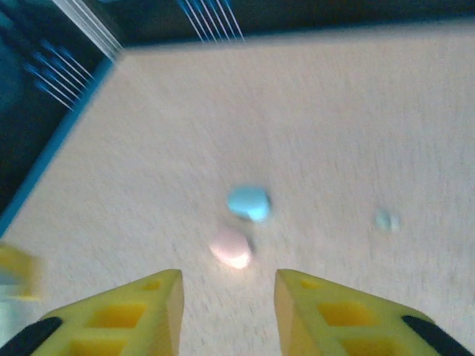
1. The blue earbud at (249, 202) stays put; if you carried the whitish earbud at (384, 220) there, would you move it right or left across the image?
Left.
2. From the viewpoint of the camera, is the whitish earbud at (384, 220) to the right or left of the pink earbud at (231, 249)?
Right.
